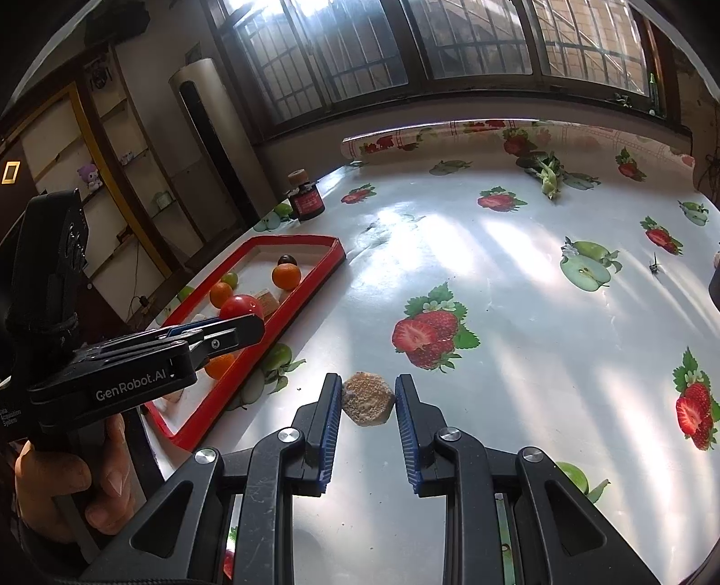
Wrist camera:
**Question:** How much is the distance from the beige chunk at [368, 399] to the point at [518, 474]?
**Answer:** approx. 2.8 inches

**Question:** How much is the distance from the point at [151, 271] to the point at [561, 274]?
**Answer:** approx. 93.2 inches

**Question:** How much is the distance from the point at [316, 240] to the point at [348, 210]?
**Answer:** approx. 5.4 inches

**Question:** How much is the distance from the point at [500, 163] to the point at [151, 306]?
**Answer:** approx. 84.0 inches

**Question:** For this image, is the beige chunk at [368, 399] less than 2.4 inches away from the camera? Reply YES or NO.
**Answer:** NO

**Question:** How far does the camera sit from the point at [500, 163]?
**Answer:** approx. 18.6 inches

